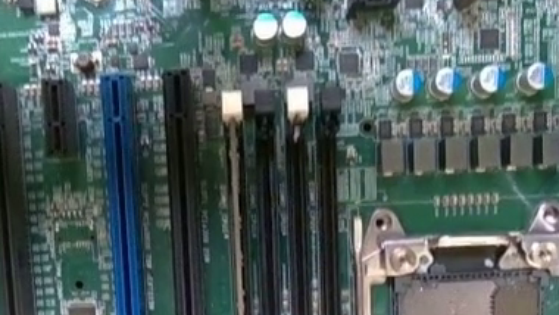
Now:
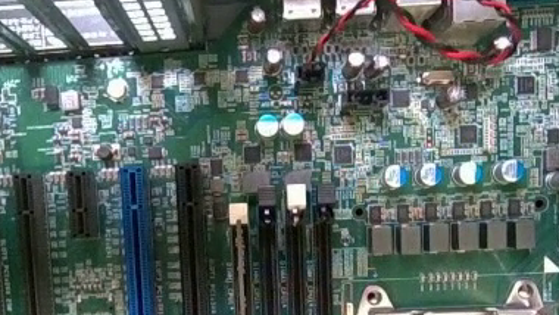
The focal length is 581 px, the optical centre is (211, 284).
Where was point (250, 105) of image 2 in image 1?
[246, 8]
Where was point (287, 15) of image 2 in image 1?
out of view
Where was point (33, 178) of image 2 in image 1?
[4, 88]
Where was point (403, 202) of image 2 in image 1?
[416, 115]
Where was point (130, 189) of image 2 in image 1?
[112, 99]
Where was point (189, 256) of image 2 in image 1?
[178, 176]
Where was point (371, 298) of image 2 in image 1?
[380, 224]
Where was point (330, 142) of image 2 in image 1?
[335, 48]
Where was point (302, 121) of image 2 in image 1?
[304, 21]
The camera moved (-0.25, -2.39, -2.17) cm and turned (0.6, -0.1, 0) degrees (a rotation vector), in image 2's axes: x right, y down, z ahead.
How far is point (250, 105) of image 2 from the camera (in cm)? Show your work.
Same point in image 1: (246, 8)
Lens distortion: small
Corrected for the turn = (246, 8) rotated by (-0.6, 0.1, 0) degrees = (247, 15)
Disparity in y = 15 - 105 = -90 px
Pixels from centre = 15 - 284 = -269 px
Depth = (focal length * move down - pixels from centre * move ahead) / disparity = (581 * (-2.39) - (-269) * (-2.17)) / (-90) = (-1388.59 - 583.73) / (-90) = -1972.32 / (-90) = 21.9 cm
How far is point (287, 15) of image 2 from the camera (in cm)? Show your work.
Same point in image 1: out of view, so can't triangulate
Depth by eye ~ 19.6 cm
